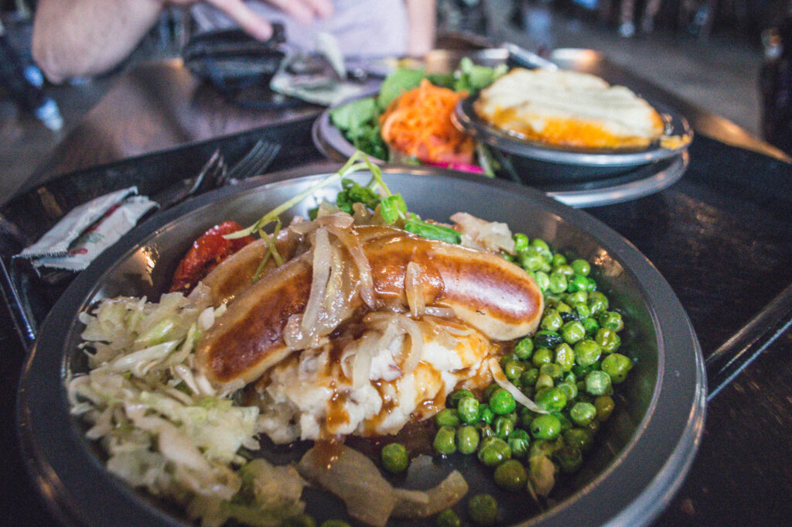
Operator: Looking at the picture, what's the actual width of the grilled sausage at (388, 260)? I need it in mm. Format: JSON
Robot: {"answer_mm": 31}
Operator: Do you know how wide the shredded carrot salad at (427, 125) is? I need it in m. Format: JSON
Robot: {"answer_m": 0.070}
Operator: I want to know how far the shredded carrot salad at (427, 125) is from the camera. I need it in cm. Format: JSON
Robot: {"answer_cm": 37.0}
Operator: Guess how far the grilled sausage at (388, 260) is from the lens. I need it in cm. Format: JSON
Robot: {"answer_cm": 20.3}
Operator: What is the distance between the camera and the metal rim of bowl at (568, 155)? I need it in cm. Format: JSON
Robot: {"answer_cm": 29.7}
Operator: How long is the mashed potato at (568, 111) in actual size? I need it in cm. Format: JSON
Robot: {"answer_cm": 12.3}
